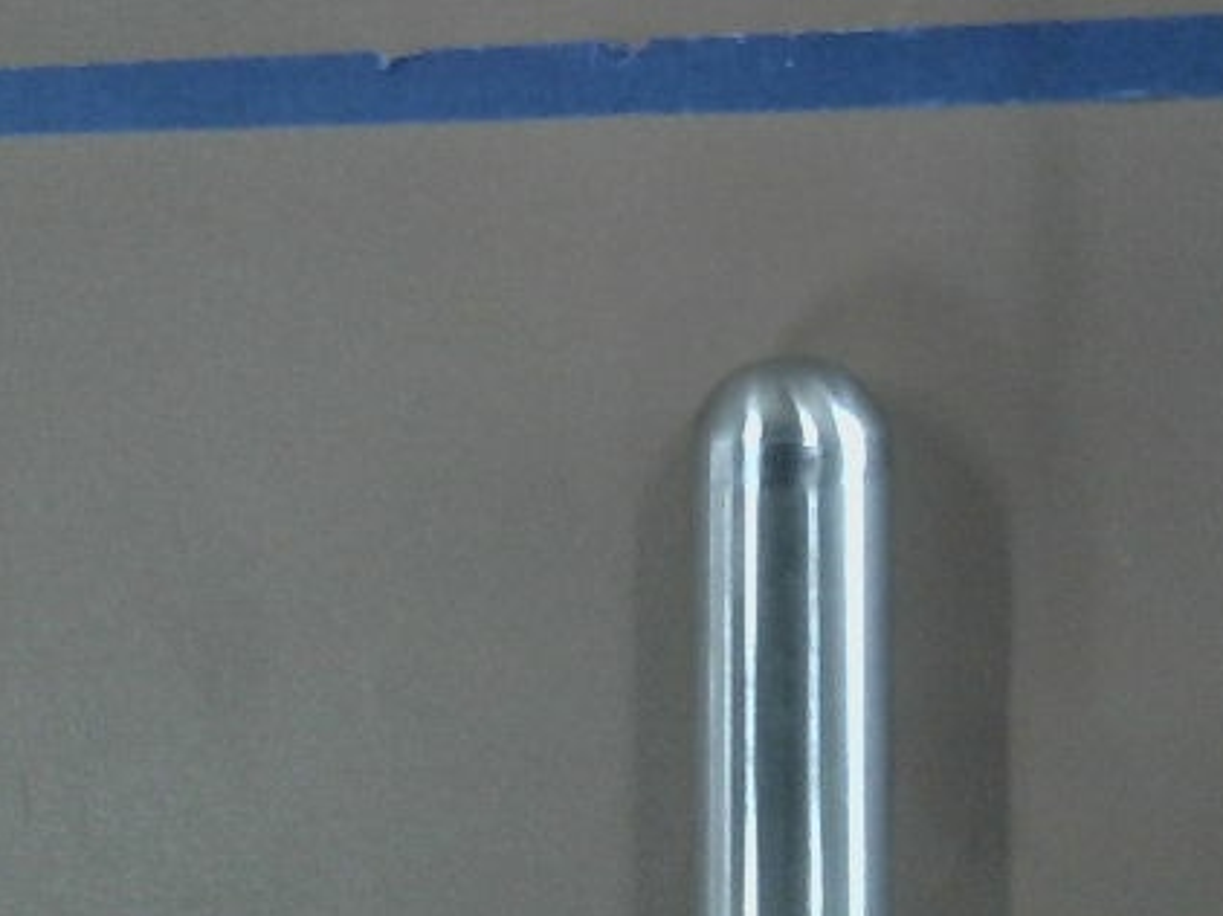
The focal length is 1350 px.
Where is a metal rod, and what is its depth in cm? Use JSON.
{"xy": [795, 508], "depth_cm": 17.6}
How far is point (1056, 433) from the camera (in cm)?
17.8
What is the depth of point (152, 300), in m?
0.200
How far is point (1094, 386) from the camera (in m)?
0.177
